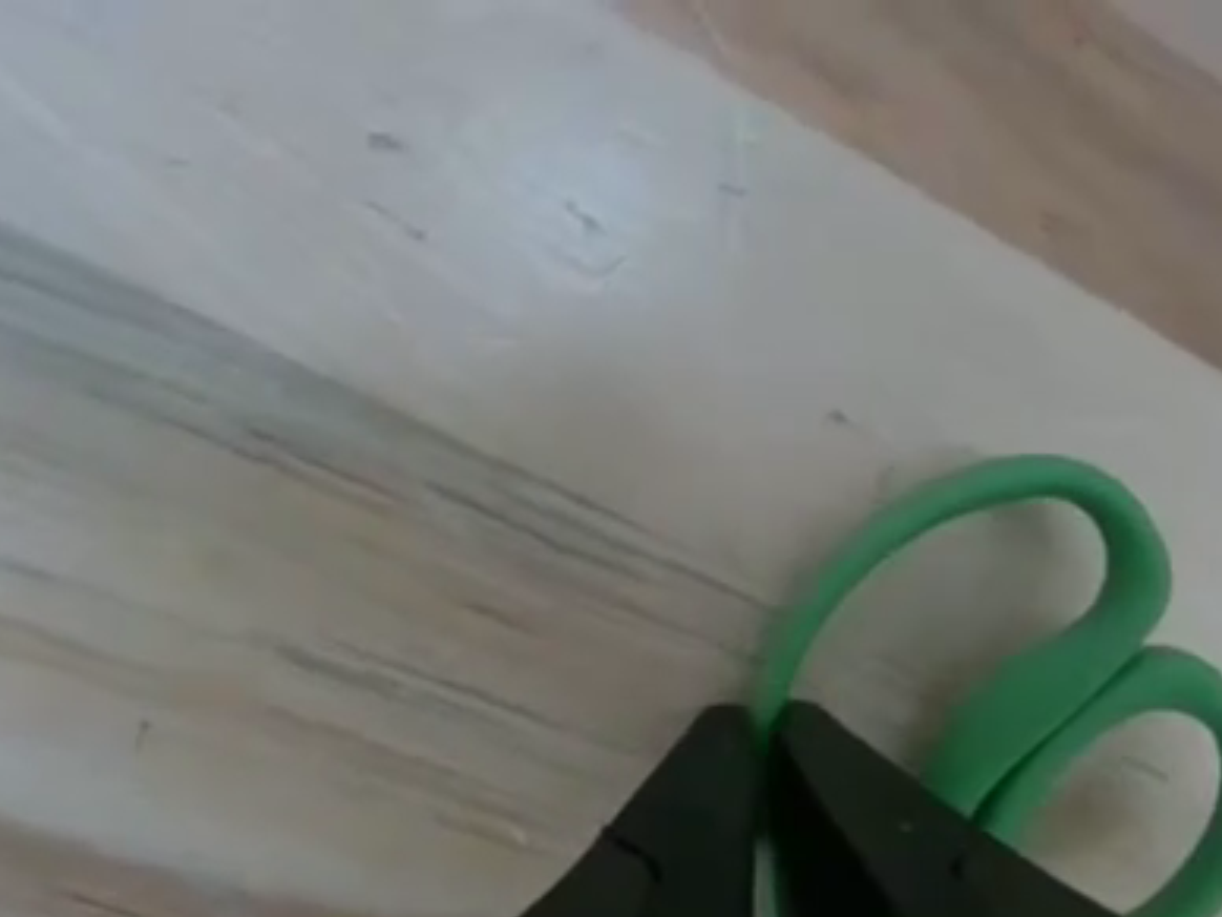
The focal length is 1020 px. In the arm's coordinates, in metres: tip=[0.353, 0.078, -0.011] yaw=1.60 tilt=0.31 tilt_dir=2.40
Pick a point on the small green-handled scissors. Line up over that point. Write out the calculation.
Small green-handled scissors: pixel (1044, 710)
Where the gripper would land: (764, 751)
Gap right in the image ~ 0.028 m
Gap up in the image ~ 0.005 m
Image right, in the arm's axes = (cos(yaw), sin(yaw)) = (cos(1.60), sin(1.60)) = (-0.029, 1.000)
Image up, in the arm's axes = (-sin(yaw), cos(yaw)) = (-1.000, -0.029)
Move = gap right * image right + gap up * image up = 0.028 * (-0.029, 1.000) + 0.005 * (-1.000, -0.029) = (-0.006, 0.028) m
Target = tip + move = (0.353, 0.078) + (-0.006, 0.028) = (0.347, 0.106) m
Length of the move = sqrt((-0.006)**2 + 0.028**2) = 0.029 m
Lined up before the move (within 0.02 m)? 0.029 >= 0.02, so no
